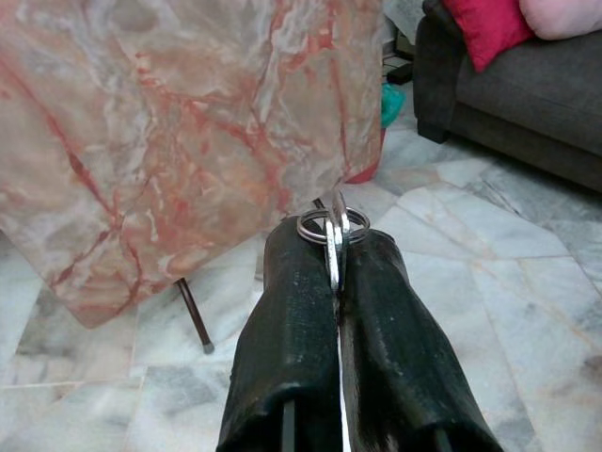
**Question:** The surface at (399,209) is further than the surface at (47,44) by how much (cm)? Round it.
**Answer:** 77 centimetres.

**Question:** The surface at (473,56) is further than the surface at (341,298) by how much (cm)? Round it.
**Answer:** 114 centimetres.

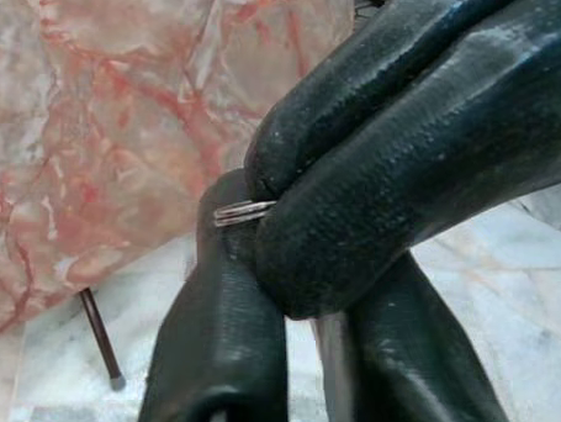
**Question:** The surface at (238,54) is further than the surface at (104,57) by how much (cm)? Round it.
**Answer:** 15 centimetres.

